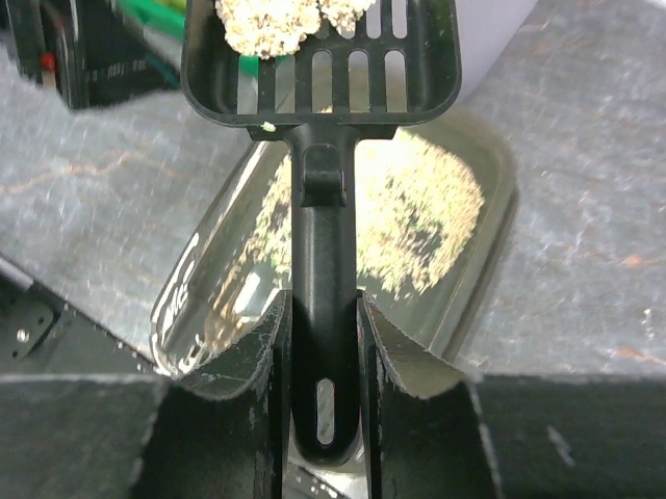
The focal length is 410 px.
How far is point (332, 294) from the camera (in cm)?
13.1
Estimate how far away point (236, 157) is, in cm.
47.5
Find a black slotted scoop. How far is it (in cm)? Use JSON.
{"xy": [323, 139], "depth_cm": 14.0}
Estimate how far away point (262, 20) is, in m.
0.165
